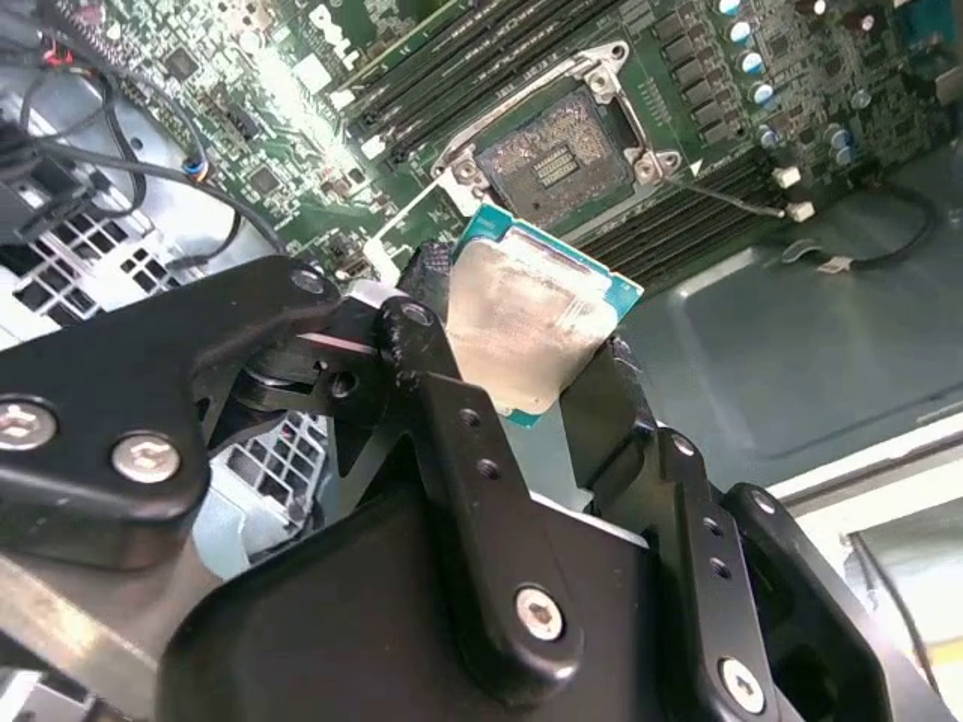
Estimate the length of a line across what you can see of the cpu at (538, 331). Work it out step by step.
Actual span: about 4.0 cm
Endpoints: (450, 281), (589, 360)
Apparent span = sqrt((589 - 450)^2 + (360 - 281)^2) = 160 px
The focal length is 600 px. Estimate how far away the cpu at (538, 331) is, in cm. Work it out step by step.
Distance = focal length * actual span / apparent span = 600 * 4.0 / 160 = 15.0 cm
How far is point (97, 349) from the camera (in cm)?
6.9
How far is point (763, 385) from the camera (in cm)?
24.3
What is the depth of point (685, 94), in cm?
25.9
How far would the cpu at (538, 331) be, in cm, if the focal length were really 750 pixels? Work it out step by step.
Distance = focal length * actual span / apparent span = 750 * 4.0 / 160 = 18.8 cm
